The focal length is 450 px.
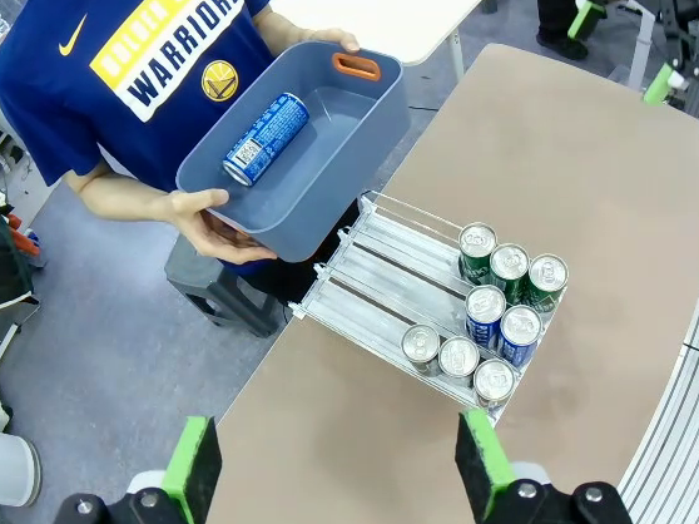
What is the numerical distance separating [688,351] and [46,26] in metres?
1.151

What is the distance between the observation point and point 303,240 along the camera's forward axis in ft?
1.659

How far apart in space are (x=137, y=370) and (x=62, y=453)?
0.640 metres

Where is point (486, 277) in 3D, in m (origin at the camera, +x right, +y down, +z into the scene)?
(0.194, 0.021, 0.618)

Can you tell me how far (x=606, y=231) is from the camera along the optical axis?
678mm

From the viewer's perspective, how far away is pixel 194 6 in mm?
541

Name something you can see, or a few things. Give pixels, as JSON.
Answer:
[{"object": "clear dispenser", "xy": [375, 271]}]

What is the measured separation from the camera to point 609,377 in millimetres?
585

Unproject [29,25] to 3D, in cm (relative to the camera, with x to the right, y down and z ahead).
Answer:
(-41.7, -31.7, 42.8)

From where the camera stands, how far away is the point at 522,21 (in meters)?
2.198

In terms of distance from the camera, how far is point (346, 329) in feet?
2.404

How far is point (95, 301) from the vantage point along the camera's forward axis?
2.117 metres

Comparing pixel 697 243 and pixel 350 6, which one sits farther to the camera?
pixel 350 6

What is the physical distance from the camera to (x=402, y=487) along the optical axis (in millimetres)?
606

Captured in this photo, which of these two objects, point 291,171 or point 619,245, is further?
point 619,245

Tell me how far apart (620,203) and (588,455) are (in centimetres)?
42.6

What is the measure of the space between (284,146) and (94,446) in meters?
1.882

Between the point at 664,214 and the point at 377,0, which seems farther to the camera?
the point at 377,0
